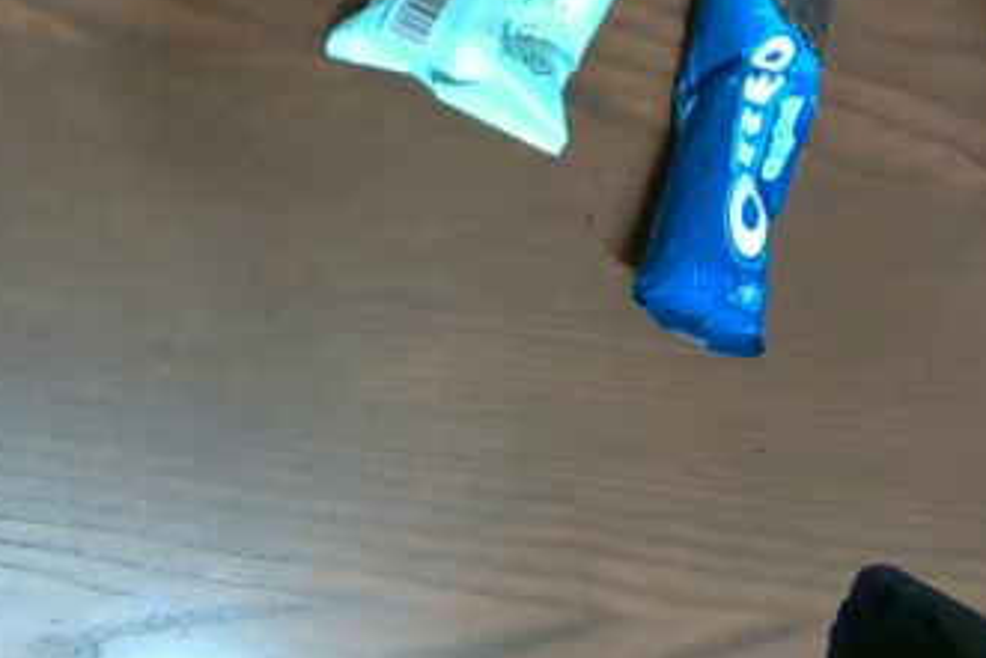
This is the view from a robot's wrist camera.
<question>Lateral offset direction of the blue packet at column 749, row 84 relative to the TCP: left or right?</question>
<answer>Right for the blue packet at column 749, row 84.</answer>
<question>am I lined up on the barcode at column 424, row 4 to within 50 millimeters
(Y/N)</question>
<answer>Y</answer>
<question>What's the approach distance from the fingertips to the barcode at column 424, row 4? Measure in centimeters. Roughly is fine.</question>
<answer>Something like 25 centimeters.</answer>
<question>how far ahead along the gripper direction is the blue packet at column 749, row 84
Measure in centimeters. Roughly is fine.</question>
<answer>The blue packet at column 749, row 84 is 26 centimeters ahead.</answer>
